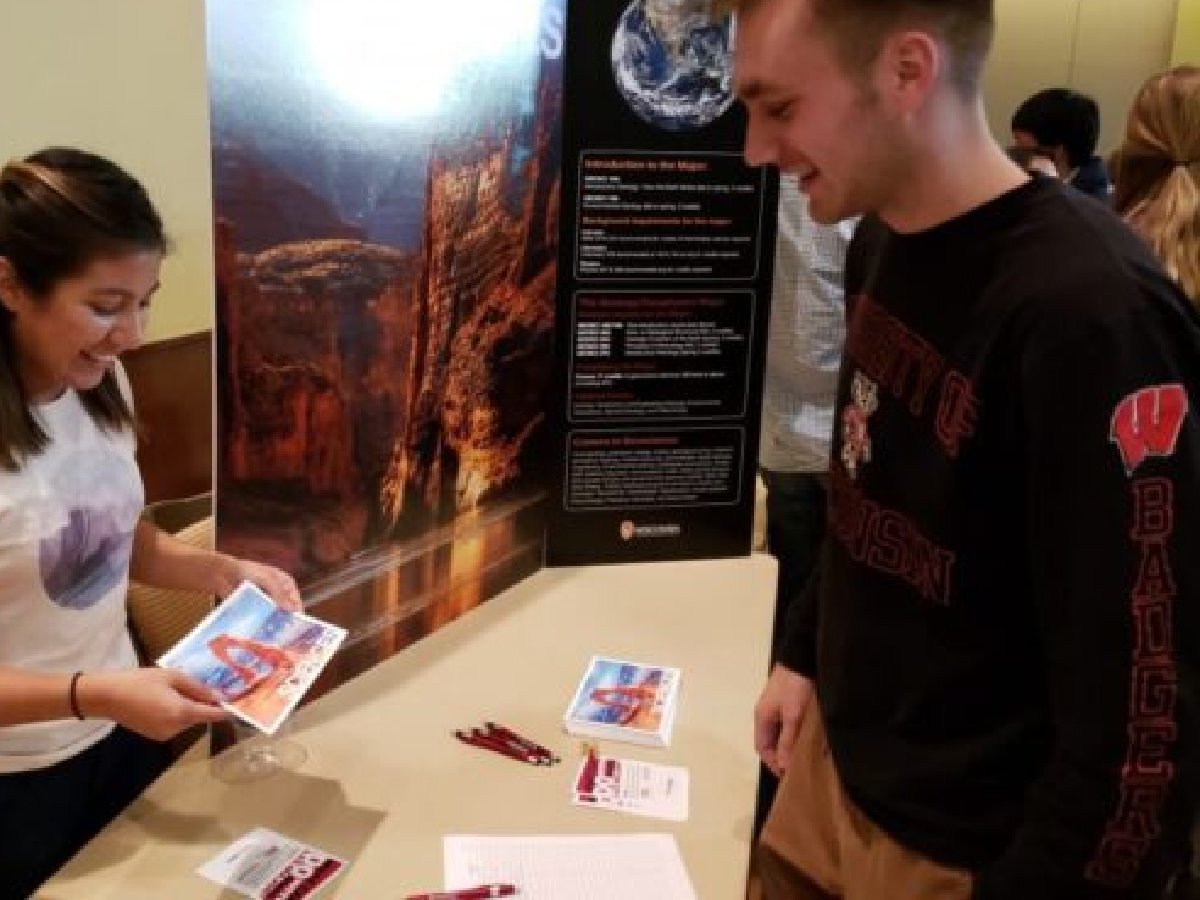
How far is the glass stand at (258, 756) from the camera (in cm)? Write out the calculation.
Endpoints: (216, 753), (299, 767)
Real span ≈ 11.7 cm
Span in pixels = √((299 - 216)² + (767 - 753)²) = 84 px
Focal length ≈ 1130 px
Depth = focal length · real span / span in pixels = 1130 · 11.7 / 84 = 157.4 cm
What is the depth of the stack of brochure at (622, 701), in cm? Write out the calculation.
Endpoints: (574, 692), (676, 710)
Real span ≈ 16.0 cm
Span in pixels = √((676 - 574)² + (710 - 692)²) = 104 px
Depth = focal length · real span / span in pixels = 1130 · 16.0 / 104 = 173.8 cm
